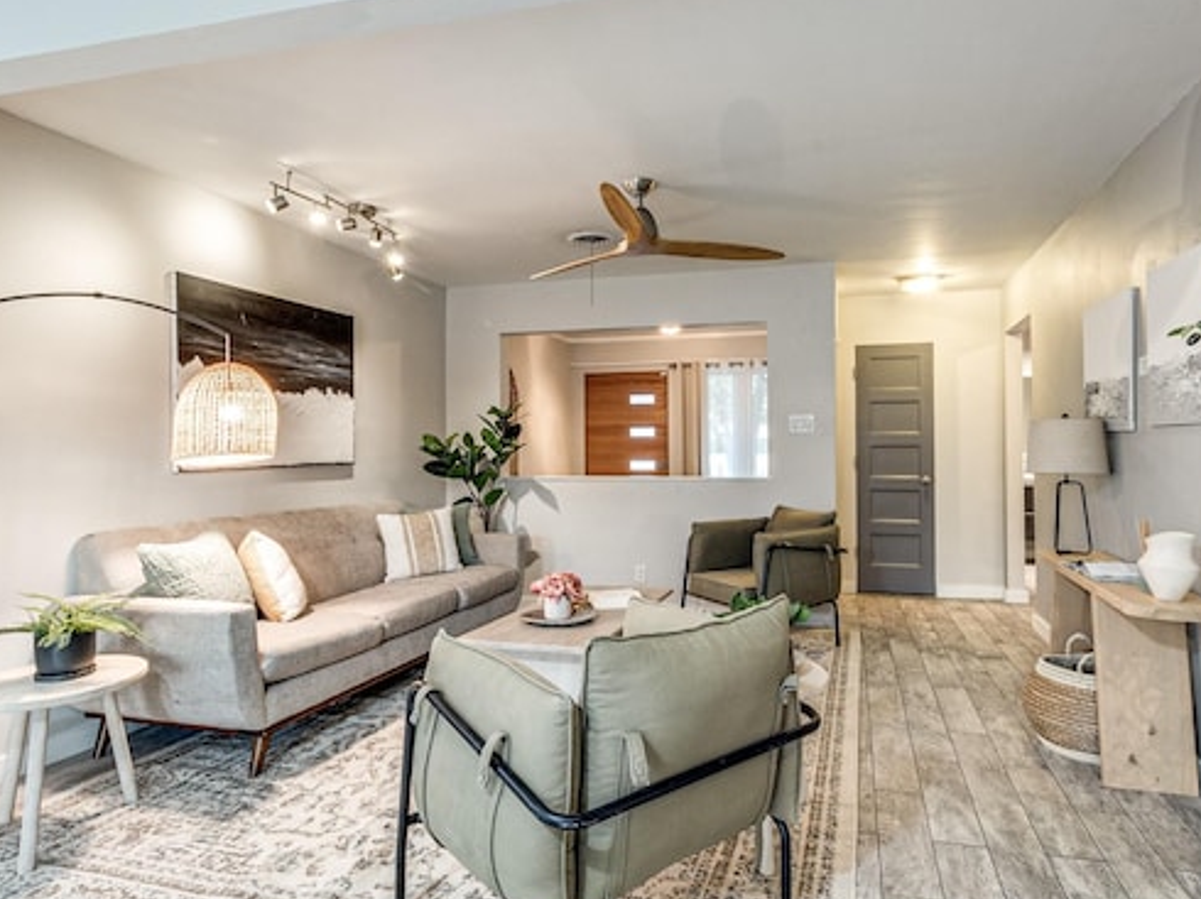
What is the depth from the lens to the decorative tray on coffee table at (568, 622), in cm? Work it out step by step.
Edge pixels: (522, 619), (598, 614)
Physical size across the line of sight ≈ 34.3 cm
Size in the image = sqrt((598 - 522)^2 + (619 - 614)^2) = 76 px
Focal length ≈ 730 px
Distance = focal length * physical size / size in the image = 730 * 34.3 / 76 = 329.5 cm
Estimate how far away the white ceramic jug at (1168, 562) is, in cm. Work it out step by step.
Edge pixels: (1168, 531), (1168, 602)
Physical size across the line of sight ≈ 23.4 cm
Size in the image = 602 - 531 = 71 px
Distance = focal length * physical size / size in the image = 730 * 23.4 / 71 = 240.6 cm
